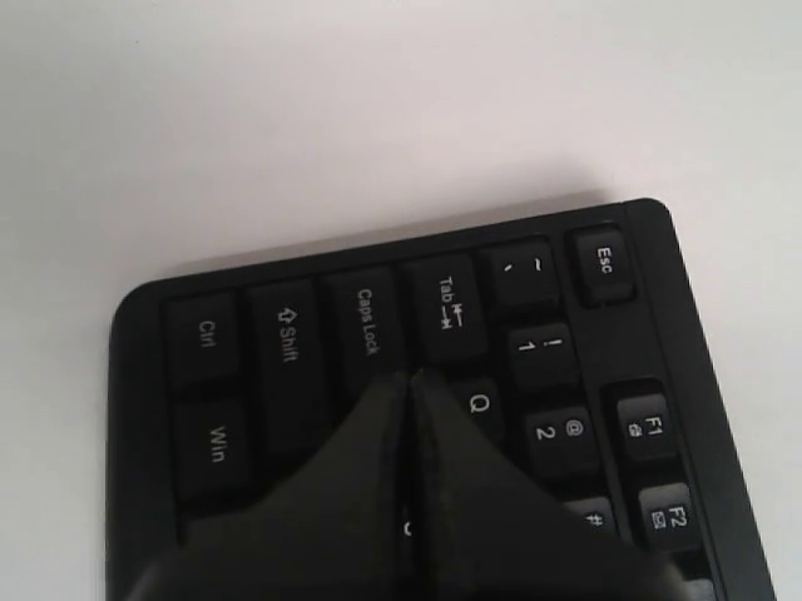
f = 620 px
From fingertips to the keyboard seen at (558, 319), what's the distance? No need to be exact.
5 cm

